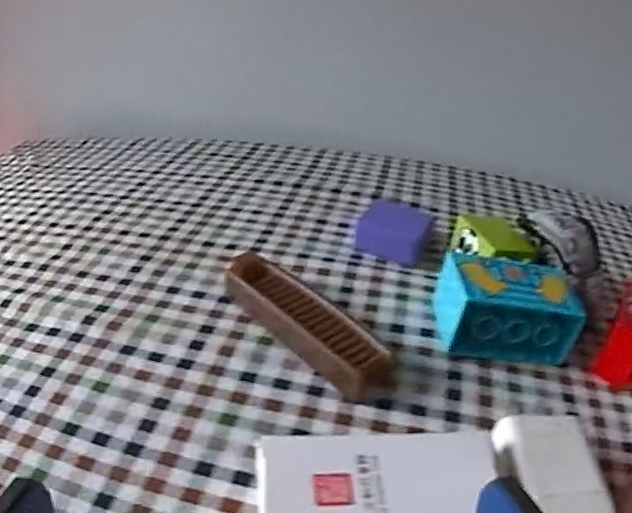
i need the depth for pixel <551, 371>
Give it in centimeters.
21.8 cm

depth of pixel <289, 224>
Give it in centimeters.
31.8 cm

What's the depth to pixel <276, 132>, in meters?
0.461 m

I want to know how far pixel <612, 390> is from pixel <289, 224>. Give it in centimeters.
20.8 cm

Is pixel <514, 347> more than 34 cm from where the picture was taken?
No

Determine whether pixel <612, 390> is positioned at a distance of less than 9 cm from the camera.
No

